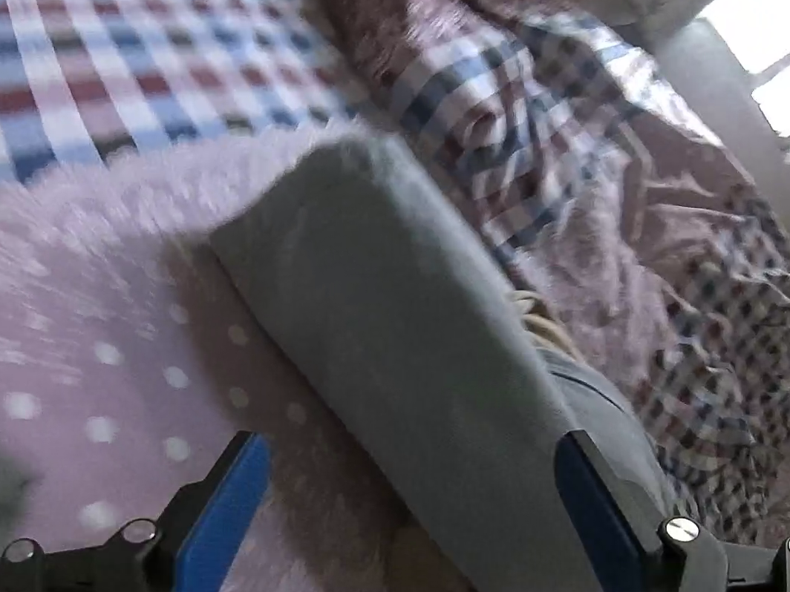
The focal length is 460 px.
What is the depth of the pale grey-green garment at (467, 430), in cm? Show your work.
Actual size ≈ 7.8 cm
Opposite edges: (397, 489), (546, 364)
Size in pixels = √((546 - 397)² + (489 - 364)²) = 194 px
Distance from the camera = focal length × actual size / size in pixels = 460 × 7.8 / 194 = 18.5 cm
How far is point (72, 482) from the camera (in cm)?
10.6
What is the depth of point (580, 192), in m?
0.47
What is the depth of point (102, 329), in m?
0.14
